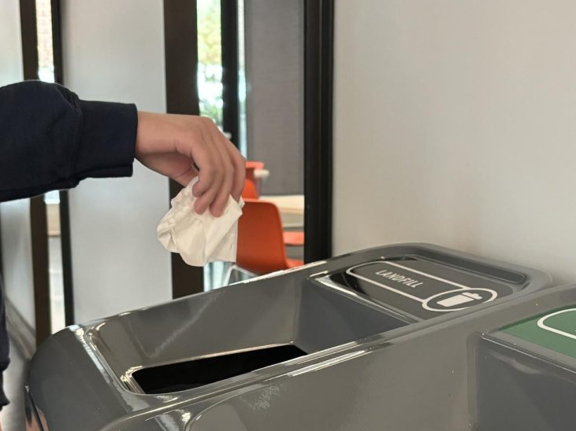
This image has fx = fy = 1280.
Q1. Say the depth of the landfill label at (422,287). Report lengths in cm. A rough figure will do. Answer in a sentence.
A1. The landfill label at (422,287) is at a depth of 154cm.

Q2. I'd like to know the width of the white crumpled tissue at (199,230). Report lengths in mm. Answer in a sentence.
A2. For the white crumpled tissue at (199,230), the width is 89mm.

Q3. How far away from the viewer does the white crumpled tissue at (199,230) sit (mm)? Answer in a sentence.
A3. The white crumpled tissue at (199,230) is at a depth of 1356mm.

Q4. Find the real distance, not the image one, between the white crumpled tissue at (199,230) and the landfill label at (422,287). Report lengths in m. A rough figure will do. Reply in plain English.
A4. Straight-line distance, the white crumpled tissue at (199,230) to the landfill label at (422,287): 0.31m.

